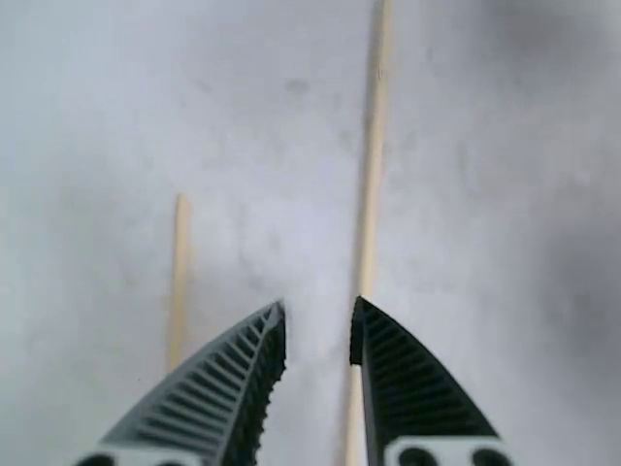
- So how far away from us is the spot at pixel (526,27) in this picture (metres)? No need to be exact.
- 0.15 metres
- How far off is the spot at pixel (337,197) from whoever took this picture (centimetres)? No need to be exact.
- 16 centimetres
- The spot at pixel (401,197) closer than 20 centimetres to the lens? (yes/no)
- yes
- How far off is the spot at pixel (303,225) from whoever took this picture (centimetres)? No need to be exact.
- 16 centimetres
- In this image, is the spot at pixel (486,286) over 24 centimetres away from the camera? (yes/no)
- no
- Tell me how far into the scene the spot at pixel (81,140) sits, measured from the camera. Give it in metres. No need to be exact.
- 0.18 metres
